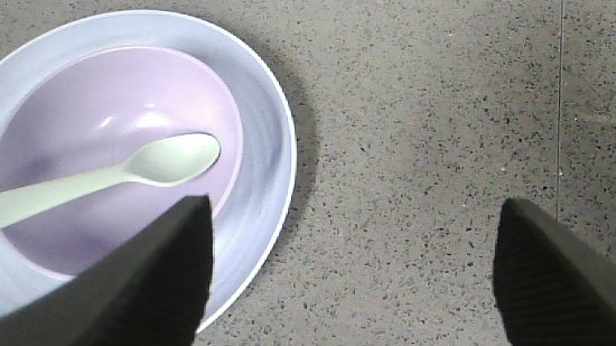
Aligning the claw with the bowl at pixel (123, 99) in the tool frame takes 144 millimeters to the left and 54 millimeters down.
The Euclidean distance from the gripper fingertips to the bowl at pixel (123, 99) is 272 millimeters.
